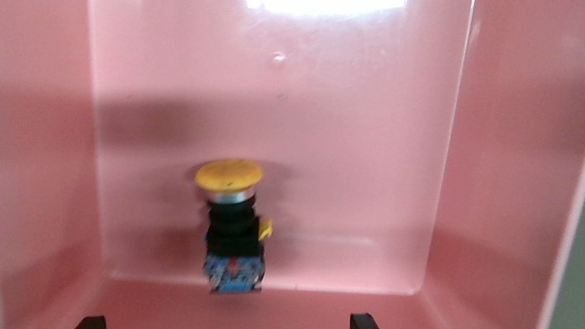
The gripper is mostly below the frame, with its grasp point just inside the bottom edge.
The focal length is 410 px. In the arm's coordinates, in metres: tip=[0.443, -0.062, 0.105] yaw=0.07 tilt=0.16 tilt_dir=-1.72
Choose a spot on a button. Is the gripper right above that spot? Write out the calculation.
Button: pixel (231, 229)
Where the gripper would land: (241, 235)
Gap right in the picture ≈ -0.007 m
Gap up in the picture ≈ 0.004 m
Picture right, in the arm's axes = (cos(yaw), sin(yaw)) = (cos(0.07), sin(0.07)) = (0.998, 0.070)
Picture up, in the arm's axes = (-sin(yaw), cos(yaw)) = (-0.070, 0.998)
Move = gap right · picture right + gap up · picture up = -0.007 · (0.998, 0.070) + 0.004 · (-0.070, 0.998) = (-0.007, 0.004) m
Target = tip + move = (0.443, -0.062) + (-0.007, 0.004) = (0.436, -0.058) m
Distance to move = √((-0.007)² + 0.004²) = 0.008 m
Lined up (within 0.02 m)? 0.008 < 0.02, so yes
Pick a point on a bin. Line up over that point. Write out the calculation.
Bin: pixel (30, 127)
Where the gripper would land: (241, 235)
Gap right in the picture ≈ -0.096 m
Gap up in the picture ≈ 0.071 m
Picture right, in the arm's axes = (cos(yaw), sin(yaw)) = (cos(0.07), sin(0.07)) = (0.998, 0.070)
Picture up, in the arm's axes = (-sin(yaw), cos(yaw)) = (-0.070, 0.998)
Move = gap right · picture right + gap up · picture up = -0.096 · (0.998, 0.070) + 0.071 · (-0.070, 0.998) = (-0.101, 0.064) m
Target = tip + move = (0.443, -0.062) + (-0.101, 0.064) = (0.342, 0.002) m
Distance to move = √((-0.101)² + 0.064²) = 0.120 m
Lined up to begin with (within 0.02 m)? 0.120 ≥ 0.02, so no
